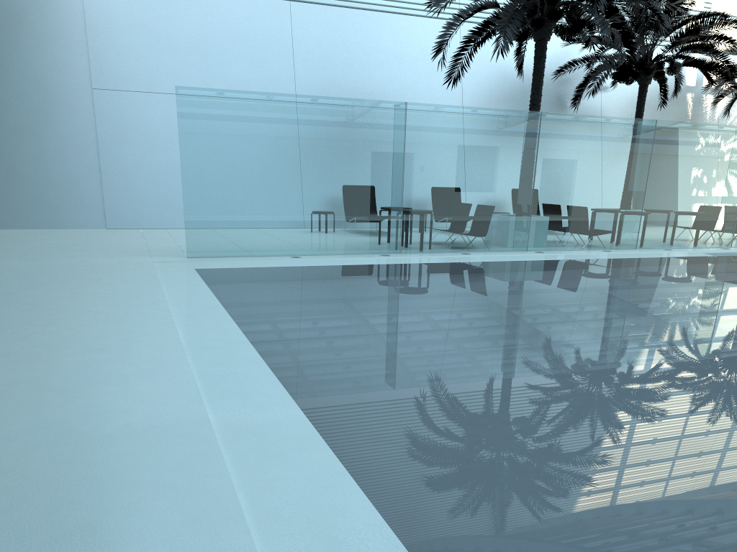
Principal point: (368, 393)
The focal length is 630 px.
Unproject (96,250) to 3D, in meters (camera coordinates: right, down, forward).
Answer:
(-4.91, -2.57, 11.31)

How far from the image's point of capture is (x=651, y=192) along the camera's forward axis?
44.5ft

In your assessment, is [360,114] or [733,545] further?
[360,114]

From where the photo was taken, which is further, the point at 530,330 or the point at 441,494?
the point at 530,330

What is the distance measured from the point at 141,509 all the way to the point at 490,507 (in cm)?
155

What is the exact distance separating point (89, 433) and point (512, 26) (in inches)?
448

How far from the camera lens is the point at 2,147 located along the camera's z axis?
1451 centimetres

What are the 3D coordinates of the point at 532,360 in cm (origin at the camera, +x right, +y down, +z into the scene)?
(138, -27, 528)

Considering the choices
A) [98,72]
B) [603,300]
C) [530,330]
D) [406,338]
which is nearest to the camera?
[406,338]

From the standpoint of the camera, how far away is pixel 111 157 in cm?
1531

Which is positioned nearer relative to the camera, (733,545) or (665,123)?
(733,545)

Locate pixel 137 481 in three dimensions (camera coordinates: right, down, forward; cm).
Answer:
(-109, 42, 295)

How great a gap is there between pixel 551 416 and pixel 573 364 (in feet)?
4.34

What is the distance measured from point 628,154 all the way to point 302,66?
8.84m

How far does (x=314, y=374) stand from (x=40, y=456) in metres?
2.07

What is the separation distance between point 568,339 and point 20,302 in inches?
226

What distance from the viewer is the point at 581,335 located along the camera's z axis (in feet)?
20.3

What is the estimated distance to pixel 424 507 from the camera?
2.88m

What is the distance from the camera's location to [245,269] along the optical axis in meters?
9.87

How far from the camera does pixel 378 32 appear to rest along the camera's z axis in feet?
56.7

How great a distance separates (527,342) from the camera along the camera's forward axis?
5858 millimetres

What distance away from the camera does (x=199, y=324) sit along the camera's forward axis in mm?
6140

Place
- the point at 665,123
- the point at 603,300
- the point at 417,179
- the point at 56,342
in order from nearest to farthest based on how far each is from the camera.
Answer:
the point at 56,342, the point at 603,300, the point at 417,179, the point at 665,123
